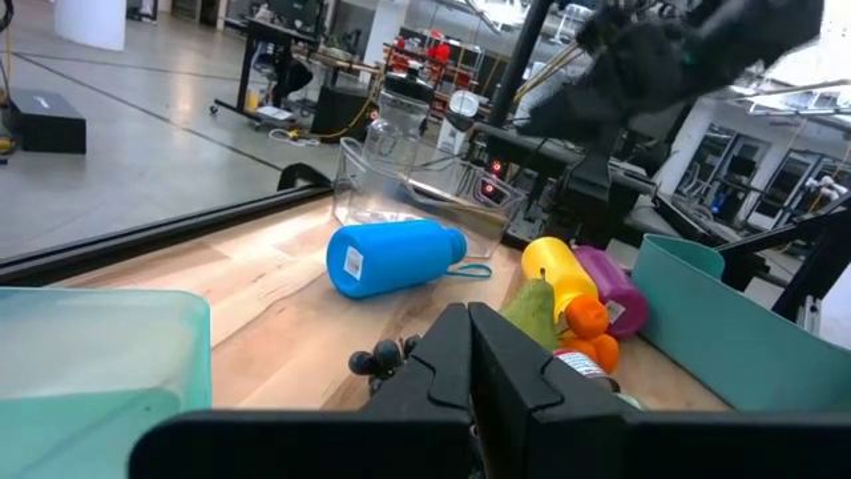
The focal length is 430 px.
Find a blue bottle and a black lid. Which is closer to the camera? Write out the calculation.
Blue bottle: at (388, 257), depth ≈ 43.8 cm
Black lid: at (406, 85), depth ≈ 56.1 cm
Comparison: 43.8 < 56.1
Answer: blue bottle
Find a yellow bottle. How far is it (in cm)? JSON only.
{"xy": [548, 254], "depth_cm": 55.6}
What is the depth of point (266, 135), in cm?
388.7
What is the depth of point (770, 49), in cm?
34.0
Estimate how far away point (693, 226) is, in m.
1.039
